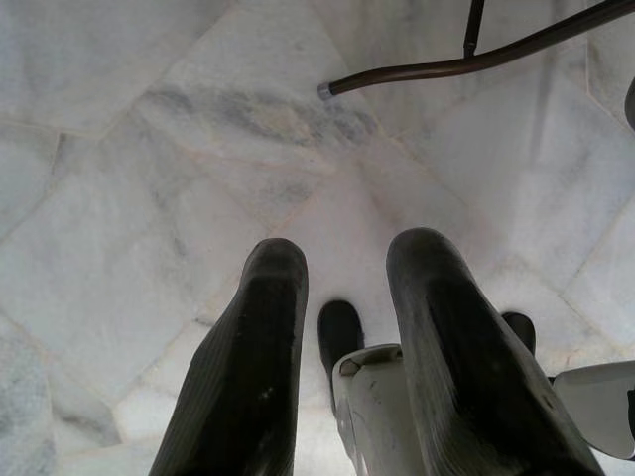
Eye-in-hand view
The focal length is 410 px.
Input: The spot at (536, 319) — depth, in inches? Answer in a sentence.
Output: The camera sees the spot at (536, 319) at a depth of 26.0 in.
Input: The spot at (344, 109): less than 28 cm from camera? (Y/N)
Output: N
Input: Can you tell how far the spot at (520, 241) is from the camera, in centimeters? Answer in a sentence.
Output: From where the picture was taken, the spot at (520, 241) is about 66.9 cm away.
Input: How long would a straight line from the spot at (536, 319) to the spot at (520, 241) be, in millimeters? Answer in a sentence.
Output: The vector from the spot at (536, 319) to the spot at (520, 241) has a length of 131 mm.
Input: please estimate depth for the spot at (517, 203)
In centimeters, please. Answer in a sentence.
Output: Measured from the camera, the spot at (517, 203) is 69.2 cm away.
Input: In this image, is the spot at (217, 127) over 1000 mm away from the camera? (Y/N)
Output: N
